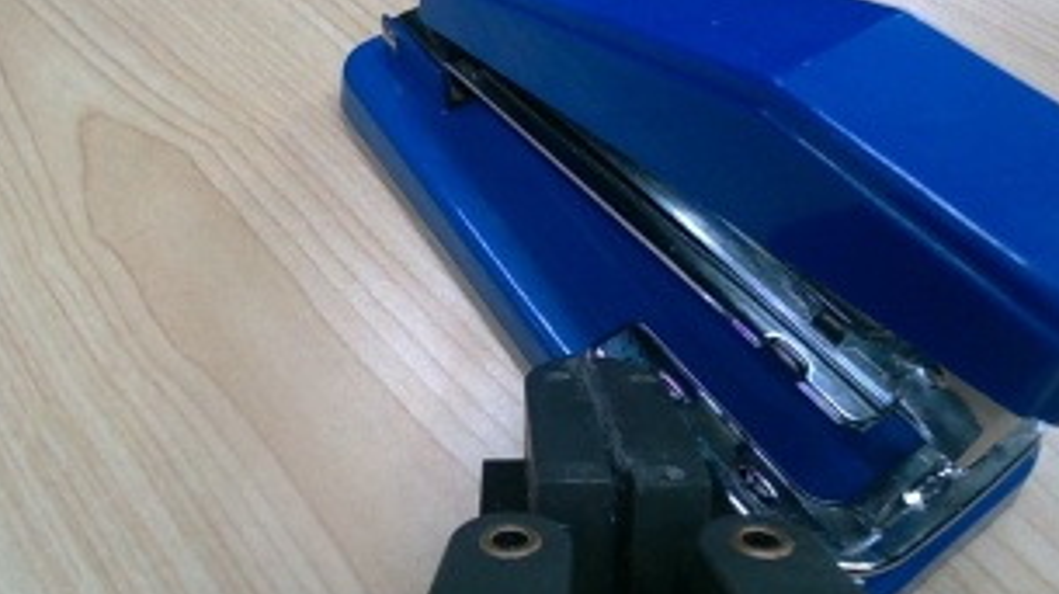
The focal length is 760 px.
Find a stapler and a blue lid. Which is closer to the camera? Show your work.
Stapler: pixel (744, 189), depth ≈ 9.2 cm
Blue lid: pixel (987, 224), depth ≈ 7.2 cm
Compare the depths: 7.2 < 9.2
Closer to the camera: blue lid
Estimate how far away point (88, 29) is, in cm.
16.8
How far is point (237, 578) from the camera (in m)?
0.106
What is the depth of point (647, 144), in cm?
10.3
